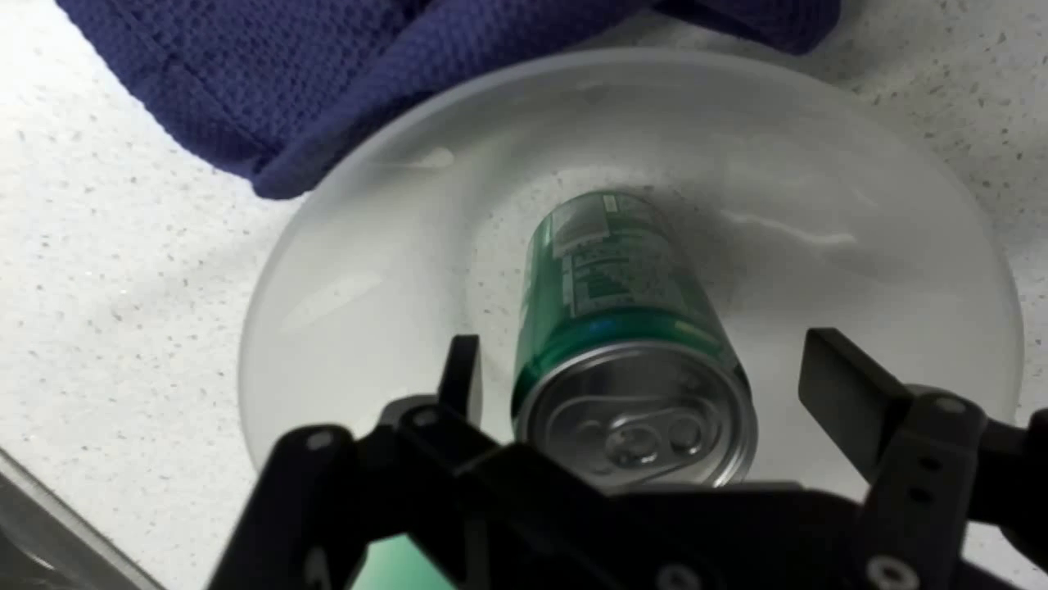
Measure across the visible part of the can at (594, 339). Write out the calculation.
True size ≈ 5.0 cm
Edge pixels: (517, 343), (725, 334)
Size in the image = √((725 - 517)² + (343 - 334)²) = 208 px
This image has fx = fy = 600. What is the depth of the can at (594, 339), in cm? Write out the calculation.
Depth = focal length × true size / size in the image = 600 × 5.0 / 208 = 14.4 cm
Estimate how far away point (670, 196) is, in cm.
21.9
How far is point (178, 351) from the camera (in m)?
0.259
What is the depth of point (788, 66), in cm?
19.6
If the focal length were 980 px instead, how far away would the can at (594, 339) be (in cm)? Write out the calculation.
Depth = focal length × true size / size in the image = 980 × 5.0 / 208 = 23.6 cm
